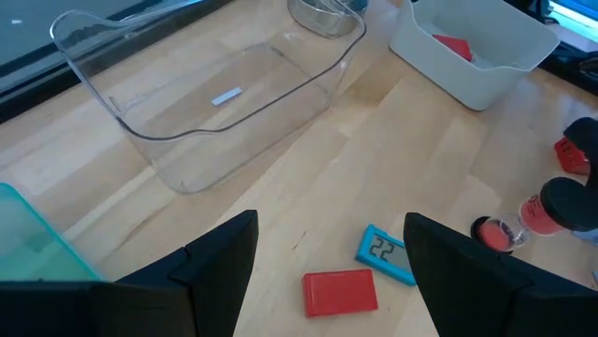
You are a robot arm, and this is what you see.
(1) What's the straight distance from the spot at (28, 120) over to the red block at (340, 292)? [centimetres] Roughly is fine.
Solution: 36 cm
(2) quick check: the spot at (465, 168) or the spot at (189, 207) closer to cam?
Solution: the spot at (189, 207)
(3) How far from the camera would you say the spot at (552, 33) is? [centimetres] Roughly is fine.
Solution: 42 cm
